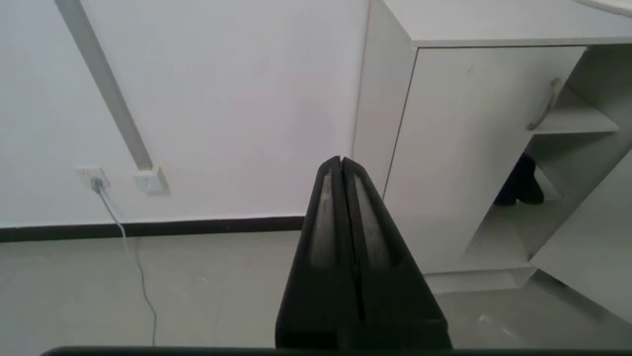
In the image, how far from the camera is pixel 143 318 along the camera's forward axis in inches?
39.63

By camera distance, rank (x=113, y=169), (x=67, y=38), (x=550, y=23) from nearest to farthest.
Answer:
(x=550, y=23) → (x=67, y=38) → (x=113, y=169)

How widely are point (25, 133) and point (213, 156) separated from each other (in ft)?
1.594

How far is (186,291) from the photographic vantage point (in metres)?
1.065

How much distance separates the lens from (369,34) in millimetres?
699

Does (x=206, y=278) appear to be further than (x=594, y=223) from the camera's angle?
Yes

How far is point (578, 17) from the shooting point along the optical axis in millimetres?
519

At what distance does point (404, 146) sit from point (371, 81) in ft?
0.665

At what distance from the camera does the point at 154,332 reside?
980mm

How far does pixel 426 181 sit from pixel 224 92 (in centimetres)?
52.8

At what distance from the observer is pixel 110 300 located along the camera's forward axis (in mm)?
1041

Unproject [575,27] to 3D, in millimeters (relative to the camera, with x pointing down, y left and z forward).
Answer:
(-236, -397, 493)

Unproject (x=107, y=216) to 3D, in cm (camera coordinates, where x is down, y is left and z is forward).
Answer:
(11.7, 71.5, 111.0)

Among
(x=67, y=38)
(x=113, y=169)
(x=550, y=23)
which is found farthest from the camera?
(x=113, y=169)

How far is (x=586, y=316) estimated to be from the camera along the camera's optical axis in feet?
3.506

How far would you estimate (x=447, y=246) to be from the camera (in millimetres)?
869

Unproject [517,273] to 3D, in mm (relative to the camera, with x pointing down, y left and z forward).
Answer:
(305, -678, 1078)

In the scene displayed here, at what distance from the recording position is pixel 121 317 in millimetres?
1008

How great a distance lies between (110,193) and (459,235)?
1.053 metres

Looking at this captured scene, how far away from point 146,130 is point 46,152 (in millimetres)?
306

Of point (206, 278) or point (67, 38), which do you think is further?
point (206, 278)

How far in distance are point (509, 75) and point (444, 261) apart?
0.591 m

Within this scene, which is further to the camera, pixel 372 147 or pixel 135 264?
pixel 135 264
